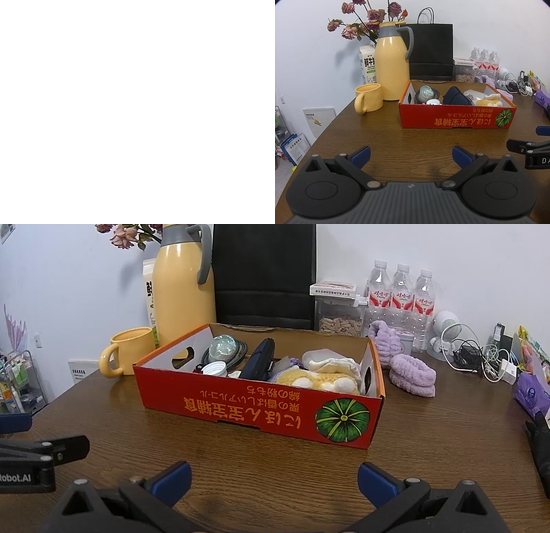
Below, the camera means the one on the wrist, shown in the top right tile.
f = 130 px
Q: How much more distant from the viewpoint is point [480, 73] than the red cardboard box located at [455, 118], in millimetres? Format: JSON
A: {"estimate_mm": 325}
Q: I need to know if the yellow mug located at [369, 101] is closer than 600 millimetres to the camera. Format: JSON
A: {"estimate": true}
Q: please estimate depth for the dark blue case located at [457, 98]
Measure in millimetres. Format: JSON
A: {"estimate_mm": 347}
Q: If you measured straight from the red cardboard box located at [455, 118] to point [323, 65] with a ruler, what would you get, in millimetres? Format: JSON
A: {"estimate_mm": 901}
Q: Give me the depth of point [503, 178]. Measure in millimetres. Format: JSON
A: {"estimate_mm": 54}
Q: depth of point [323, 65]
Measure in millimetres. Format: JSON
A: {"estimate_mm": 696}
